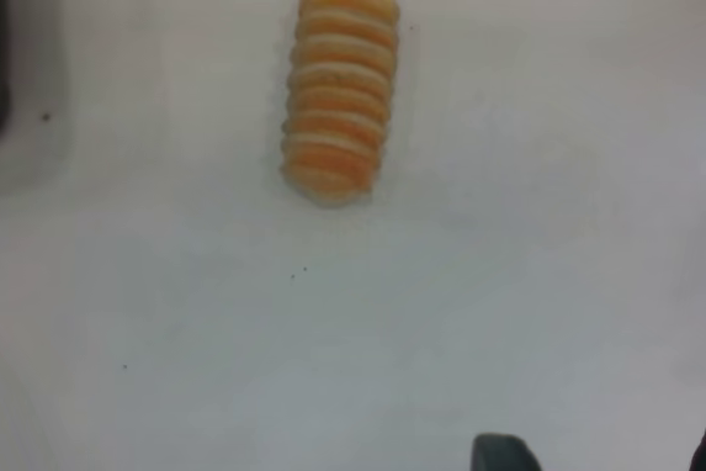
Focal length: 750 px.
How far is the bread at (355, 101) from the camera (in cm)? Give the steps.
Actual size ≈ 6.0 cm
Endpoints: (290, 93), (391, 106)
Size in the image = √((391 − 290)² + (106 − 93)²) = 102 px
Depth = focal length × actual size ÷ size in the image = 750 × 6.0 ÷ 102 = 44.1 cm
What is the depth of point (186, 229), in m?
0.457
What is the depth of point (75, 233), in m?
0.459
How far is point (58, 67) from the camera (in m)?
0.488
